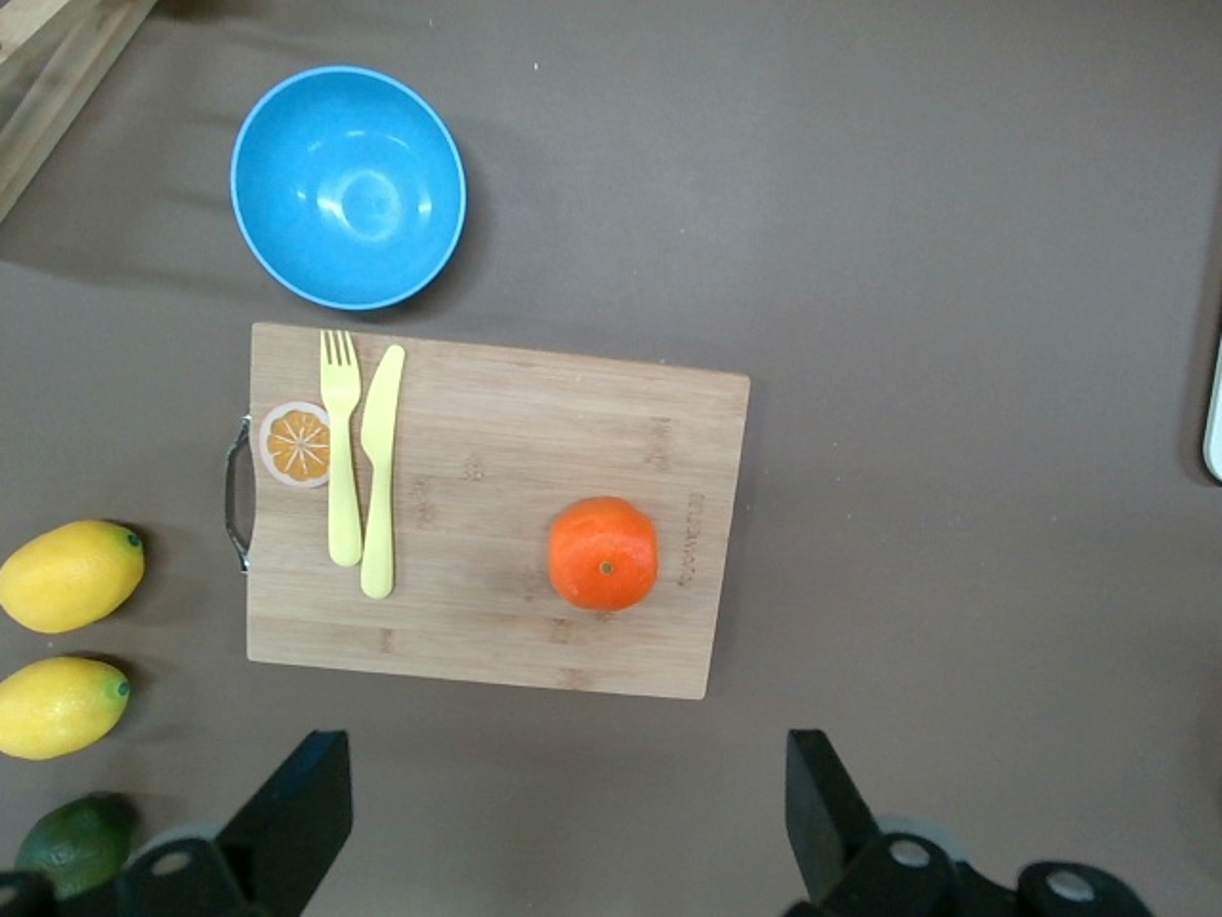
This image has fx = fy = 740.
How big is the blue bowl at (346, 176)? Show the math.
Real size ≈ 13.5 cm
Edge pixels: (348, 67), (348, 308)
Size in the image = 308 - 67 = 241 px
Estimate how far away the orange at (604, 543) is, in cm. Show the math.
Real size ≈ 7.2 cm
Edge pixels: (604, 497), (604, 610)
Size in the image = 610 - 497 = 113 px
Distance from the camera = focal length × real size / size in the image = 740 × 7.2 / 113 = 47.2 cm
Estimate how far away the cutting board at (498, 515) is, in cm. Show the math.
Real size ≈ 32.5 cm
Edge pixels: (255, 491), (728, 538)
Size in the image = √((728 - 255)² + (538 - 491)²) = 475 px
Distance from the camera = focal length × real size / size in the image = 740 × 32.5 / 475 = 50.6 cm
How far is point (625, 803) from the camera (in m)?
0.57
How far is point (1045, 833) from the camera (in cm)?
59.1
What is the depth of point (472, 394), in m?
0.49
